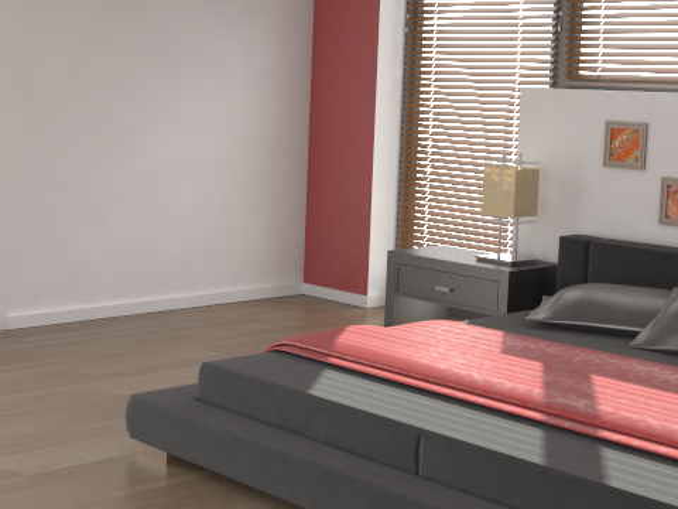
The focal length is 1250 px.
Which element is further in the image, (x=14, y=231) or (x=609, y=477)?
(x=14, y=231)

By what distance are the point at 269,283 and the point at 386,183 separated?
85 cm

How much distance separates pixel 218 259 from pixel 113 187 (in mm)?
795

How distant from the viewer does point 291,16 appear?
267 inches

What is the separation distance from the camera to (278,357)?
408 cm

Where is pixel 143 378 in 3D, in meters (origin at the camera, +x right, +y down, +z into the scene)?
(-0.78, 0.49, 4.98)

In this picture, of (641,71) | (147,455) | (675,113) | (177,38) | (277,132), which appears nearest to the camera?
(147,455)

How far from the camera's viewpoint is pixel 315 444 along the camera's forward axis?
355 centimetres

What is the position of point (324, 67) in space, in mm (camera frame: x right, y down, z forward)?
(-82, -1030, 6861)

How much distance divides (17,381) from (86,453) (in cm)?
98

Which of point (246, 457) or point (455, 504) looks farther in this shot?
point (246, 457)

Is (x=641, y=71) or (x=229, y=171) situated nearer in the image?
(x=641, y=71)

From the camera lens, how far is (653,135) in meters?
5.37

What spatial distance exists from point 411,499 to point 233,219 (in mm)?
3677

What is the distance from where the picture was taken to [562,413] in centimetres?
342

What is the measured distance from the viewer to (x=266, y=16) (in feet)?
21.8

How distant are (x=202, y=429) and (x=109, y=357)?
1695 millimetres

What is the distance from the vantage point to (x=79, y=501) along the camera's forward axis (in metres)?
3.54

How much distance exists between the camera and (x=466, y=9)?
6382 mm

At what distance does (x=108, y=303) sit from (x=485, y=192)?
194 cm

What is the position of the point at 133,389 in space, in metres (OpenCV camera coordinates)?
(-0.79, 0.52, 4.79)

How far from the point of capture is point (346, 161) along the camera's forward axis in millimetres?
6790

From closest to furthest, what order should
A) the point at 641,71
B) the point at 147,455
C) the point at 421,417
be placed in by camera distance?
the point at 421,417 → the point at 147,455 → the point at 641,71
